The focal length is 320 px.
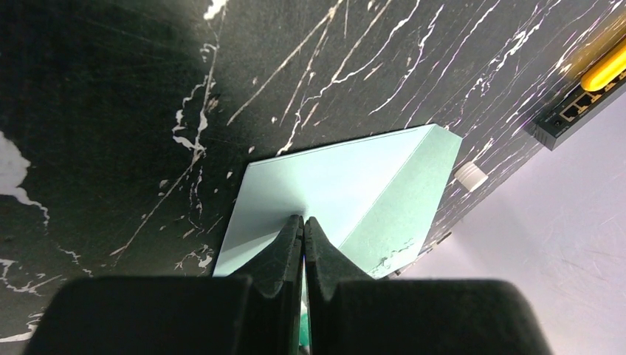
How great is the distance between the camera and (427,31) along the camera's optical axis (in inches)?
3.89

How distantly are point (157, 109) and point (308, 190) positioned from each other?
0.07m

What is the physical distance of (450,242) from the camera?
2.567 feet

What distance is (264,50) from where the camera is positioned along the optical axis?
2.74 inches

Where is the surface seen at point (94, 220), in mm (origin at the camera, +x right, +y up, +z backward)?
(-52, -10, -78)

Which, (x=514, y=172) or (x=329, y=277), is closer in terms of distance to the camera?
(x=329, y=277)

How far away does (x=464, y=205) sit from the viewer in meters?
0.56

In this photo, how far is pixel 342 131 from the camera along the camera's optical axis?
115 millimetres

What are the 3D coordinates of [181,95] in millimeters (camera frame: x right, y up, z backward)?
(-26, 18, -66)

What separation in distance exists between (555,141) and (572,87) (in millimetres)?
62

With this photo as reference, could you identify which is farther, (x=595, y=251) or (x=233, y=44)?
(x=595, y=251)

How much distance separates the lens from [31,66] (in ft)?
0.15

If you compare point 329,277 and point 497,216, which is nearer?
point 329,277

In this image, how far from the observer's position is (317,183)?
132mm

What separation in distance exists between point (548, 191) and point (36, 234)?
0.76 m

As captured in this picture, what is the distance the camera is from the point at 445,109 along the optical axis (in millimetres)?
158

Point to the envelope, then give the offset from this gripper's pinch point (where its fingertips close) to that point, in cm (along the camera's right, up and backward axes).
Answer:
[310, 185], offset (0.4, 1.6, 2.0)

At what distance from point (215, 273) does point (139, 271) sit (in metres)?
0.04
